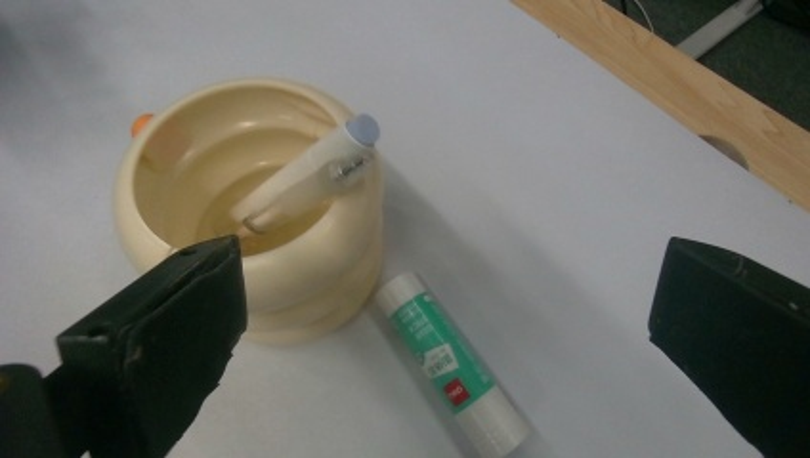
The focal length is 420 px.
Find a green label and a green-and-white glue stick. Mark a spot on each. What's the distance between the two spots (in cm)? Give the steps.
Green label: pixel (463, 380), depth ≈ 19.3 cm
Green-and-white glue stick: pixel (493, 424), depth ≈ 18.6 cm
Offset across the image ≈ 2.1 cm
Depth offset = 19.3 - 18.6 = 0.7 cm
Total distance = sqrt(offset across the image^2 + depth offset^2) = sqrt(2.1^2 + 0.7^2) = 2.2 cm
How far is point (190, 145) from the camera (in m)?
0.18
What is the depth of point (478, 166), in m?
0.28
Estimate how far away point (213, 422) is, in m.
0.20
